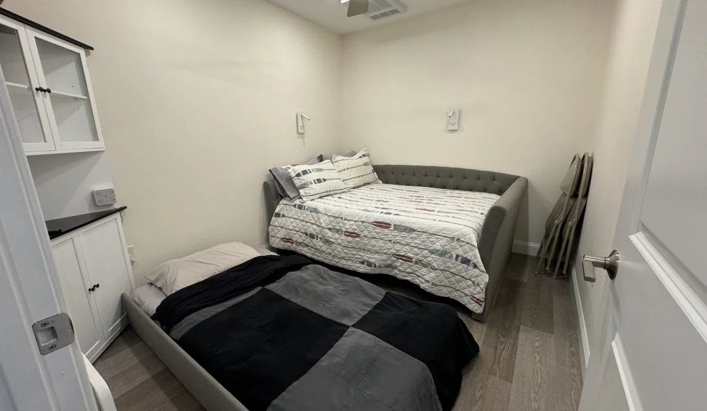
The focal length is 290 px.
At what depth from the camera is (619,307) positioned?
64 centimetres

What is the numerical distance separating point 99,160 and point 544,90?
369 centimetres

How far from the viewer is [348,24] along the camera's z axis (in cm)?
353

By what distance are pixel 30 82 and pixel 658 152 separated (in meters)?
2.29

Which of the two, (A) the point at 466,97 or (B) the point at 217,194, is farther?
(A) the point at 466,97

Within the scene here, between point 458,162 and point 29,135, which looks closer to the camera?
point 29,135

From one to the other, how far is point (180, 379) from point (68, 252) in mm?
883

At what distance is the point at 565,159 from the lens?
2.83 m

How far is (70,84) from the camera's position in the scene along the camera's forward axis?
1.66 meters

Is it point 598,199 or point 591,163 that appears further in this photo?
point 591,163

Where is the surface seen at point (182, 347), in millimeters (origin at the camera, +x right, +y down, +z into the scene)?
(-859, 716, 1462)

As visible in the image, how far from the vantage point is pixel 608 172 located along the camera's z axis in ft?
5.65

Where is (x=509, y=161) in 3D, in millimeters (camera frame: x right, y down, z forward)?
(1659, -470, 3092)

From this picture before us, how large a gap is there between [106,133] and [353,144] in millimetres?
2786

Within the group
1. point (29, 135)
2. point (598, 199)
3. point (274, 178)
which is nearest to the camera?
point (29, 135)

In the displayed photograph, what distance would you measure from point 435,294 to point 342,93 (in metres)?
3.04

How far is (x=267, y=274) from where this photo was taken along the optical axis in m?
2.00

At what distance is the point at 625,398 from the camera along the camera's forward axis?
0.54 m

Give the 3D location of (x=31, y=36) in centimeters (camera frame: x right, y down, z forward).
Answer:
(-151, -79, 136)

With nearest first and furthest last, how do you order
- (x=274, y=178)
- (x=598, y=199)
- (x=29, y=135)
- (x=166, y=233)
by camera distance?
(x=29, y=135)
(x=598, y=199)
(x=166, y=233)
(x=274, y=178)

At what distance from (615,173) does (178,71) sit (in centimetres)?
298

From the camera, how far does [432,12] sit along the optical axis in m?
3.23

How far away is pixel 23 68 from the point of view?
4.45 feet
